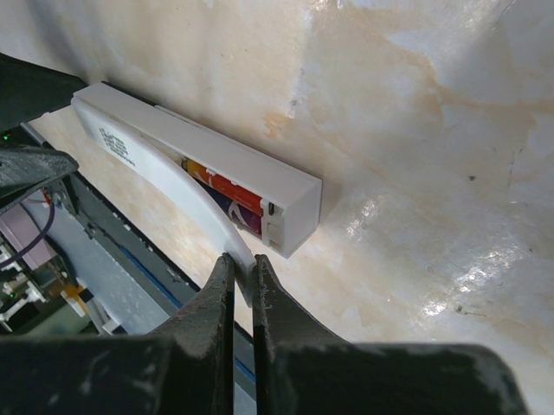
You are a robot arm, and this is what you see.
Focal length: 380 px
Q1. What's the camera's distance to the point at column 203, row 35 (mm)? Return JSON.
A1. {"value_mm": 142}

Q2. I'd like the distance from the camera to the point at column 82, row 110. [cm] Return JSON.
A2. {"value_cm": 19.5}

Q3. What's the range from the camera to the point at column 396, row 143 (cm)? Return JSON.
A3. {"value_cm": 11.6}

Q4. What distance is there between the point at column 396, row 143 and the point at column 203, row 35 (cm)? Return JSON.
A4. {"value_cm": 8.3}

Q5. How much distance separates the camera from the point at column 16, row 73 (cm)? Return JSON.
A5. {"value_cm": 21.2}

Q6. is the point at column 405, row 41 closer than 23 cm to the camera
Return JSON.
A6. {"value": true}

